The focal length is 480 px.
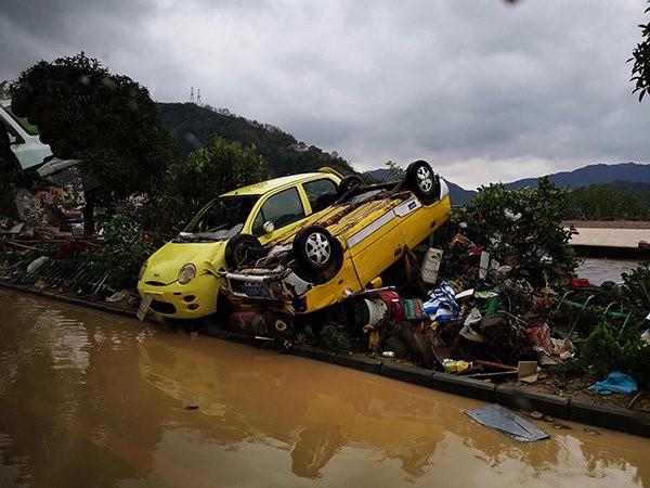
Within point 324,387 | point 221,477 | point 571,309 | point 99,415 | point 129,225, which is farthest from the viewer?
point 129,225

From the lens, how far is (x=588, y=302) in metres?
6.06

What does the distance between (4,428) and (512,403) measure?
14.3ft

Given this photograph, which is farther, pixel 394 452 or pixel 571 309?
pixel 571 309

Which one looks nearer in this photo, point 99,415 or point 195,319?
point 99,415

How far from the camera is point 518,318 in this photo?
5734mm

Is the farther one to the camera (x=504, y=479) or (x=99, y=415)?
(x=99, y=415)

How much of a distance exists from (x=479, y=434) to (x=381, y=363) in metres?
1.68

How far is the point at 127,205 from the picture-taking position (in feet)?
69.3

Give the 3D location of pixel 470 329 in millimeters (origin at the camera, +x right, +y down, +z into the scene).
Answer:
(1622, 947, 5344)

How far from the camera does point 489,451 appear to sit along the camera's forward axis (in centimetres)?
360

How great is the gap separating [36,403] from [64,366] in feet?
4.24

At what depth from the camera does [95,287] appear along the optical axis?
1023 cm

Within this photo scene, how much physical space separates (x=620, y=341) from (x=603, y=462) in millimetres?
1649

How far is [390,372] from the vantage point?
5.37 metres

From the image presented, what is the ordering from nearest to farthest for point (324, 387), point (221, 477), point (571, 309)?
point (221, 477)
point (324, 387)
point (571, 309)

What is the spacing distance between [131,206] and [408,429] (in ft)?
61.2

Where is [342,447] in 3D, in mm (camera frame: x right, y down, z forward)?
(137, 1555, 3674)

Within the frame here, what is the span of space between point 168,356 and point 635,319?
5.59 m

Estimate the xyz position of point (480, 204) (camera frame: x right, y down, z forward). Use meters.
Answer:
(2.55, -0.65, 7.88)

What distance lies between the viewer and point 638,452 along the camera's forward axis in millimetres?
3590

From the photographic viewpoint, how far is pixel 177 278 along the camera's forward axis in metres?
6.91

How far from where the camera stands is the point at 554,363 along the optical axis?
501 centimetres
